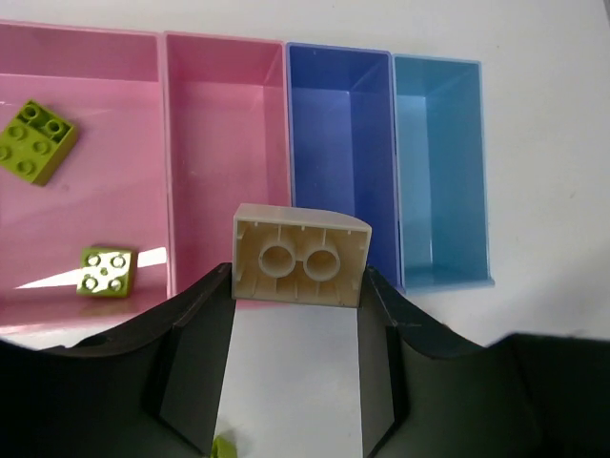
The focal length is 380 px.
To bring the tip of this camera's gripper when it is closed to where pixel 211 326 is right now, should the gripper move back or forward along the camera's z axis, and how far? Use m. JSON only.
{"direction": "back", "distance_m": 0.041}

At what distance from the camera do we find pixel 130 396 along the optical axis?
2.44 inches

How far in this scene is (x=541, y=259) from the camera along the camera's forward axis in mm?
379

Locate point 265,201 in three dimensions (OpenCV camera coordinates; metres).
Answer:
(-0.032, -0.025, 0.302)

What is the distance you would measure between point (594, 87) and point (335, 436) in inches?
17.49

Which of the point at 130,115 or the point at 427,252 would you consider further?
the point at 427,252

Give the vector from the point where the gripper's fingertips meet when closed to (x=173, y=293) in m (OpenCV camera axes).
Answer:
(-0.071, 0.019, 0.069)

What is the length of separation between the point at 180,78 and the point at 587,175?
1.363 feet

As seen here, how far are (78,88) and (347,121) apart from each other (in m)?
0.207

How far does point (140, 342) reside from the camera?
0.237 feet

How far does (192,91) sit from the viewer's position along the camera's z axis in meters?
0.286

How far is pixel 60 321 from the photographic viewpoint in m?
0.202

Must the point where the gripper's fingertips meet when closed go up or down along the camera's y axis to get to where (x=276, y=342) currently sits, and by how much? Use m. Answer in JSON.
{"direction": "down", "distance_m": 0.073}

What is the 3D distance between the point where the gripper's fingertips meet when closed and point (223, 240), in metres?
0.155

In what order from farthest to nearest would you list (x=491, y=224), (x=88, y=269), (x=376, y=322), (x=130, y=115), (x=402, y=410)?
(x=491, y=224) → (x=130, y=115) → (x=88, y=269) → (x=376, y=322) → (x=402, y=410)

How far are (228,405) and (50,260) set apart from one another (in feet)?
0.560

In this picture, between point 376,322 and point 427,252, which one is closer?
point 376,322

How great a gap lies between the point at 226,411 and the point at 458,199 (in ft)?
0.828

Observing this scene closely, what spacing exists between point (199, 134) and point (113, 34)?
9.0cm

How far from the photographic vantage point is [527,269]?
0.373 metres

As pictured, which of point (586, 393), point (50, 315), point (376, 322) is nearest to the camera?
point (586, 393)

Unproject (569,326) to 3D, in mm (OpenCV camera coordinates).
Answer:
(277, 98, 387)

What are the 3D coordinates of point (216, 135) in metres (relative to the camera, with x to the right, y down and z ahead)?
(-0.069, -0.075, 0.292)

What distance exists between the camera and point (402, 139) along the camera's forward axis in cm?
33.4

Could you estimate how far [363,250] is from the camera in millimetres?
129

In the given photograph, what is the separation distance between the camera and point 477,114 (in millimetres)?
278

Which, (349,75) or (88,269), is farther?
(349,75)
